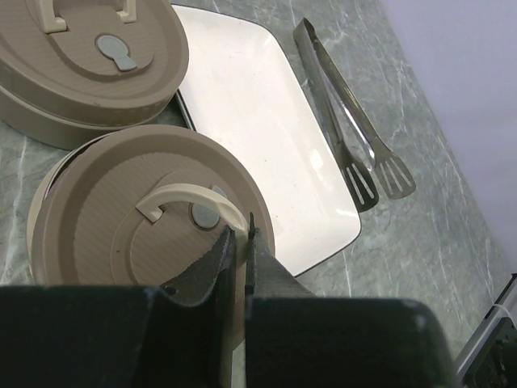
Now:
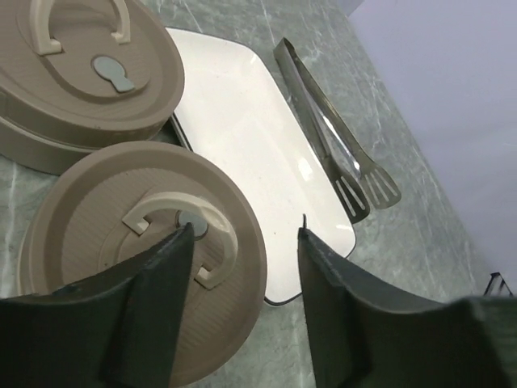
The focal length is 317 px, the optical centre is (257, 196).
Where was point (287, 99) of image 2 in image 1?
[303, 83]
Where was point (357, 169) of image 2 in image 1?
[372, 157]
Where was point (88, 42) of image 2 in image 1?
[93, 20]
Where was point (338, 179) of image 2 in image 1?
[349, 165]
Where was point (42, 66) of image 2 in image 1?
[47, 44]
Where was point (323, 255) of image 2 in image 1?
on the gripper
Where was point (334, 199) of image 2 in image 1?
[341, 186]
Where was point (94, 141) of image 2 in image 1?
[94, 117]
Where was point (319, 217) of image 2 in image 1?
[324, 202]
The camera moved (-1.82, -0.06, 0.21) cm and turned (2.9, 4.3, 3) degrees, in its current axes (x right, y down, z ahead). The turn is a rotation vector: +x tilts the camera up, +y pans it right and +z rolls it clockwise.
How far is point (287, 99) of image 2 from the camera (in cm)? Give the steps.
In image 1: (303, 83)
Lens distortion: small
Corrected for the turn = (303, 83) rotated by (-2.9, -4.3, -3) degrees = (273, 100)
Parallax in x = 273 - 287 = -14 px
Pixels from centre = 273 - 257 = 16 px
Depth = (focal length * move right - pixels from centre * move ahead) / parallax = (317 * (-1.82) - 16 * 0.21) / (-14) = (-576.94 - 3.36) / (-14) = -580.3 / (-14) = 41.4 cm
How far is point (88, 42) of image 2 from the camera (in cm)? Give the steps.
In image 1: (93, 20)
Lens distortion: small
Corrected for the turn = (93, 20) rotated by (-2.9, -4.3, -3) degrees = (58, 43)
Parallax in x = 58 - 88 = -30 px
Pixels from centre = 58 - 257 = -199 px
Depth = (focal length * move right - pixels from centre * move ahead) / parallax = (317 * (-1.82) - (-199) * 0.21) / (-30) = (-576.94 - (-41.79)) / (-30) = -535.15 / (-30) = 17.8 cm
